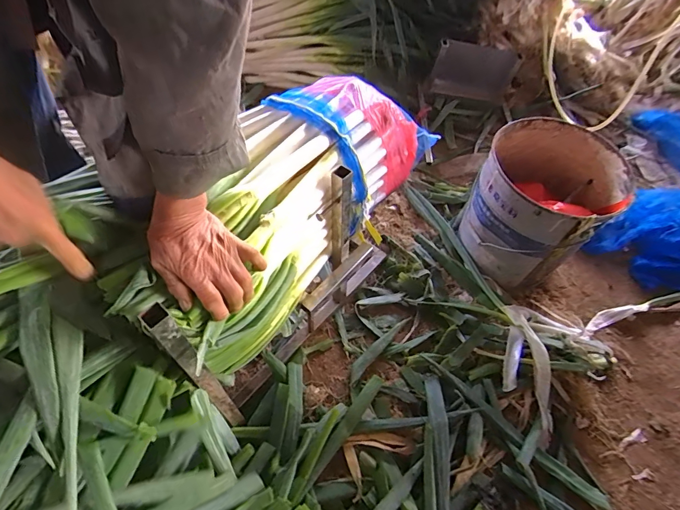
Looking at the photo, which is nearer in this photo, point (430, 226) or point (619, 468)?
point (619, 468)

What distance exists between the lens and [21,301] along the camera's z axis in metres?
0.436

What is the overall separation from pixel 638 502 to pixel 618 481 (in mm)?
40

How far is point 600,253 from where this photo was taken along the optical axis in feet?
3.668

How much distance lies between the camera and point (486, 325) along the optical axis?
2.998ft

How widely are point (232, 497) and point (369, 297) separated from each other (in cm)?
51.9

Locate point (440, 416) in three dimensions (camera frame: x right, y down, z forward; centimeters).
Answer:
(19.9, 32.0, 77.4)

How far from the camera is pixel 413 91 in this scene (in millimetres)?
1424

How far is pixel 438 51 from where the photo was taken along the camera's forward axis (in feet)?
4.470

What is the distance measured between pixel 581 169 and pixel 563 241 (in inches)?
10.65

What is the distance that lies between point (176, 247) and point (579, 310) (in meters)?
0.962

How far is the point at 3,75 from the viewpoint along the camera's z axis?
430mm

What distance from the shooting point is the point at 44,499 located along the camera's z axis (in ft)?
1.537

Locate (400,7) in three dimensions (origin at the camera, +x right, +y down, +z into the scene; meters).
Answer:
(0.211, -0.869, 1.369)

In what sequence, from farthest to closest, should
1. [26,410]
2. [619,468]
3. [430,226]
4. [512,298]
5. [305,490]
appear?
[430,226] > [512,298] > [619,468] > [305,490] > [26,410]

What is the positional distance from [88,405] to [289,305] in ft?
1.076

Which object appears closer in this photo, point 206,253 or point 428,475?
point 206,253

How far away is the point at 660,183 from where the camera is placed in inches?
55.34

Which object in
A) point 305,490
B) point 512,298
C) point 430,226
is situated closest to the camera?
point 305,490

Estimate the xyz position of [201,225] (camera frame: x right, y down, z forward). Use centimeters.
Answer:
(-17.1, -3.7, 48.2)

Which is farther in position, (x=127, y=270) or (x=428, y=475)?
(x=428, y=475)

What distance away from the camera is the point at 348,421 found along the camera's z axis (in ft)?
2.544

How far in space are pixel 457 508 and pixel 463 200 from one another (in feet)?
2.603
